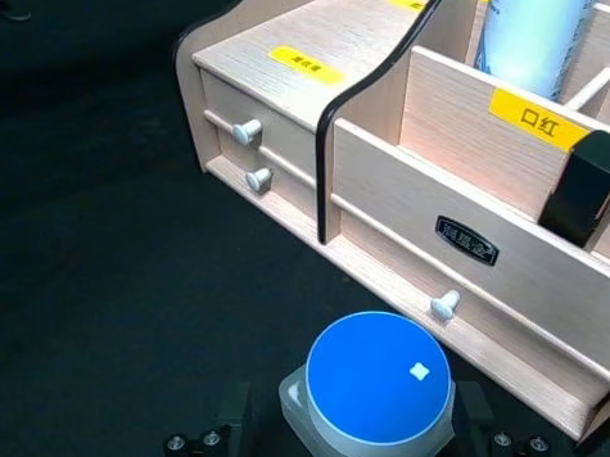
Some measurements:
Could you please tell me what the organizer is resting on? A dark surface
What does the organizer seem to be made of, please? It seems to be made of light-coloured wood or a wood-like board.
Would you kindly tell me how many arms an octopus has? Eight arms
what depth is the jar @ x=378, y=397 at
I need it in inches. The jar @ x=378, y=397 appears at a camera distance of 7.0 in.
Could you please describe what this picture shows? A light wooden desktop organizer with small drawers and yellow labels sits on a dark surface, with a round blue-topped part of the gripper in the foreground.
I'd like the distance from the camera to point x=532, y=252. I need it in inches. Point x=532, y=252 appears at a camera distance of 7.4 in.
Depth to point x=340, y=342, please. I need it in inches. Point x=340, y=342 appears at a camera distance of 7.7 in.
